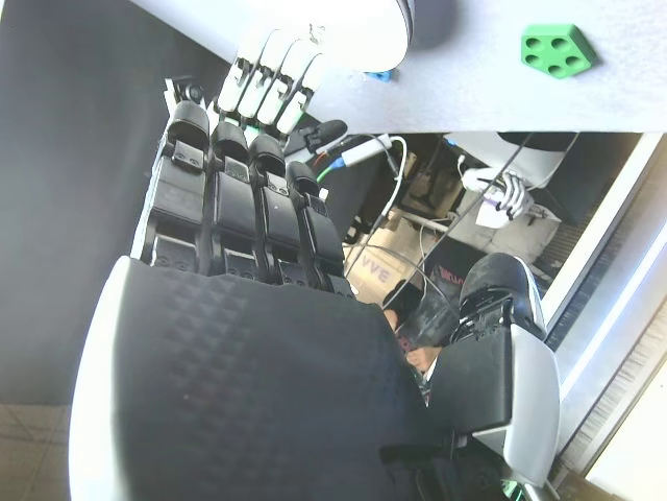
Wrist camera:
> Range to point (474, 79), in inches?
Roughly 14.1 in.
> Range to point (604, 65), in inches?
Roughly 9.9 in.
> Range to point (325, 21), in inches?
Roughly 13.6 in.
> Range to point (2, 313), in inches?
Roughly 27.8 in.
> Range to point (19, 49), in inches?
Roughly 23.2 in.
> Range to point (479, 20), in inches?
Roughly 10.8 in.
